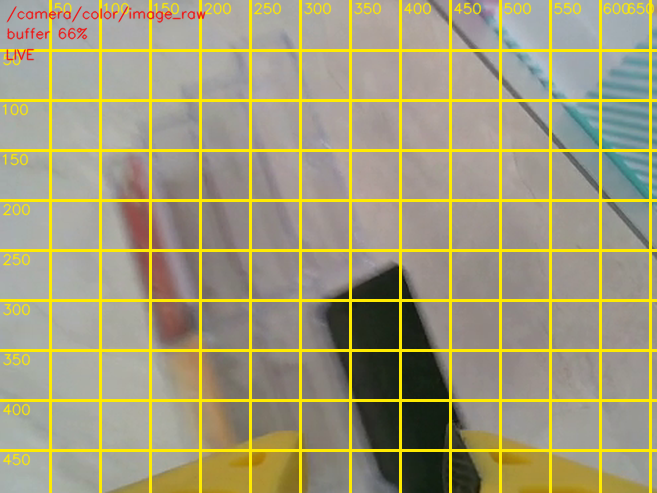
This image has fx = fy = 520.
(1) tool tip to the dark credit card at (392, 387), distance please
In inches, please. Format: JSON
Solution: {"value_in": 4.0}
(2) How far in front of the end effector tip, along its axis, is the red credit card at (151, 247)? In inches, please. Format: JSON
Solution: {"value_in": 6.5}
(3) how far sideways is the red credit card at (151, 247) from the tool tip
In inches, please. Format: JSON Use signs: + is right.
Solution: {"right_in": -4.3}
